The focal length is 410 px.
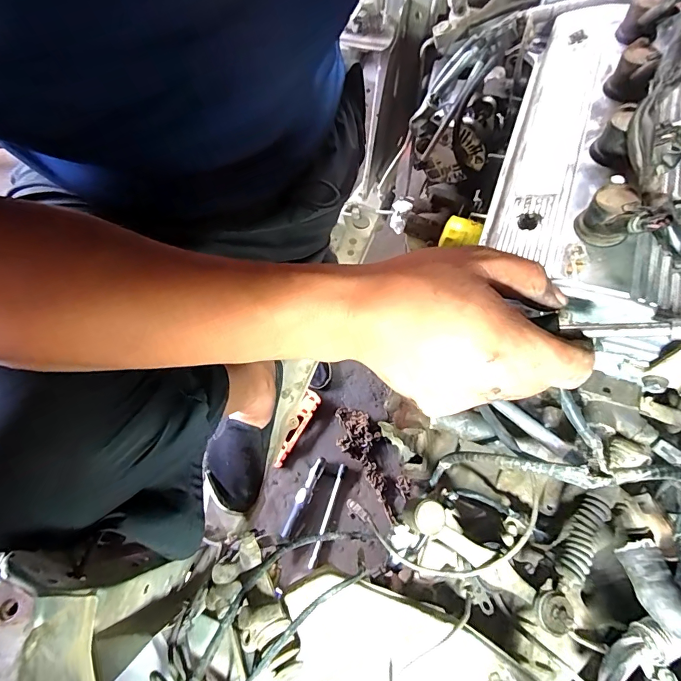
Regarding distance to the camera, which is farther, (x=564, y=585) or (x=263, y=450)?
(x=263, y=450)

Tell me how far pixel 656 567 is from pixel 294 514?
3.208 ft

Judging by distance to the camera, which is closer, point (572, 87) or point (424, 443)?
point (572, 87)

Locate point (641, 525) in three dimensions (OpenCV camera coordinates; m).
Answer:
(0.323, 0.199, 0.441)

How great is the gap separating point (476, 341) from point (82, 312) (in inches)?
8.21

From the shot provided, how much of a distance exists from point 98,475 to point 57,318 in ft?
0.384

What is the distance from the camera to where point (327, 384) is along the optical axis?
1306mm

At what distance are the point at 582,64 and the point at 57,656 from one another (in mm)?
647

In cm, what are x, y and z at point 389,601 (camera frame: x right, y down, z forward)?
(4.6, 24.8, 39.0)

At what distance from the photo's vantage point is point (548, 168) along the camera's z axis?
377mm

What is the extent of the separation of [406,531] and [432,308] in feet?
1.109

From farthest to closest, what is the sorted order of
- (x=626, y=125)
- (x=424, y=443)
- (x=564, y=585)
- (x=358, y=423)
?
(x=358, y=423) > (x=424, y=443) > (x=564, y=585) > (x=626, y=125)

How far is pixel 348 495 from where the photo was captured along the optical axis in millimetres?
1148

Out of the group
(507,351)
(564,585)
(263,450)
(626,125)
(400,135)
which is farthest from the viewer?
(400,135)

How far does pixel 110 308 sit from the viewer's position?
22.0 centimetres

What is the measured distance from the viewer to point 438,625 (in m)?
0.378

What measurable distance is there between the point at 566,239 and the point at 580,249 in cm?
1.5

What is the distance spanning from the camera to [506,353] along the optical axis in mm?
211

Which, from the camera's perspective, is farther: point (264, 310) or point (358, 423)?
point (358, 423)

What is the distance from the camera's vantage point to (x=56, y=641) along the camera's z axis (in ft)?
0.722

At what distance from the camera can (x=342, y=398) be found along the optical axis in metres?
1.291

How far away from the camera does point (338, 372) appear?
4.363 feet

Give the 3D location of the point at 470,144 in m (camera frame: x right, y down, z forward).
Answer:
(0.201, -0.304, 0.636)
